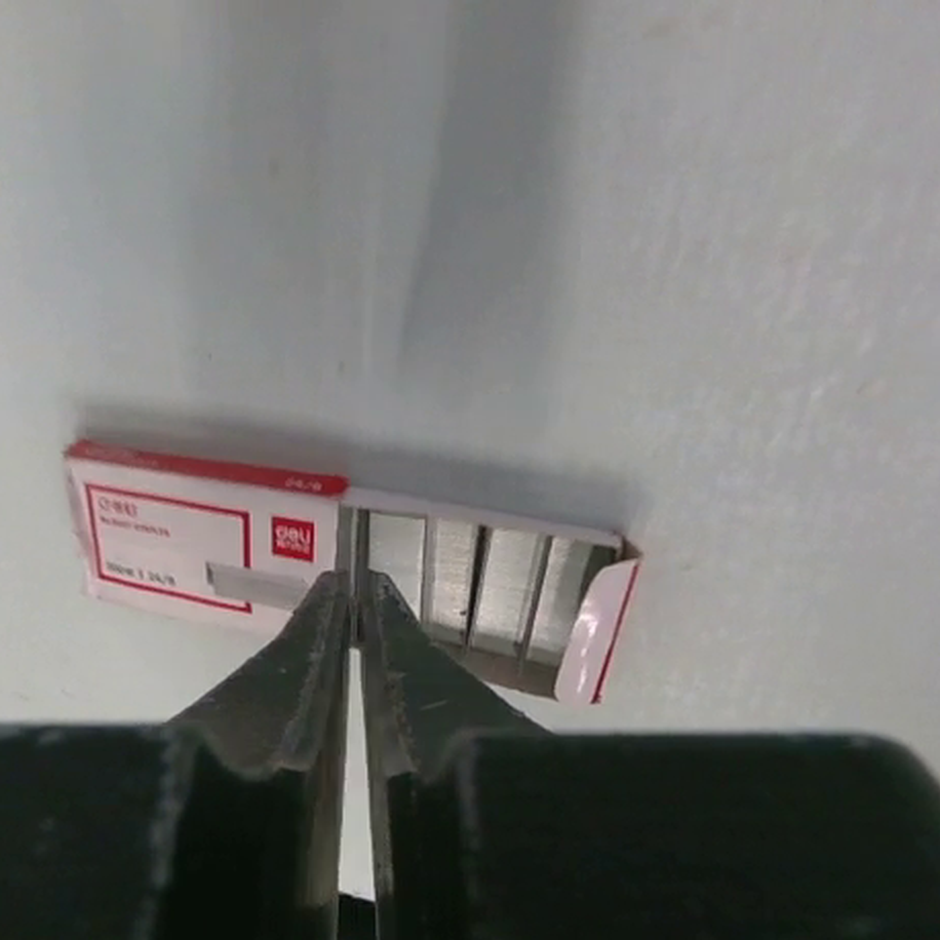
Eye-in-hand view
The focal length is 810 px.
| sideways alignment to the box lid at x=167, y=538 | 0.04 m left |
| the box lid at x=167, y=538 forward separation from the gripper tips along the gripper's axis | 0.03 m |
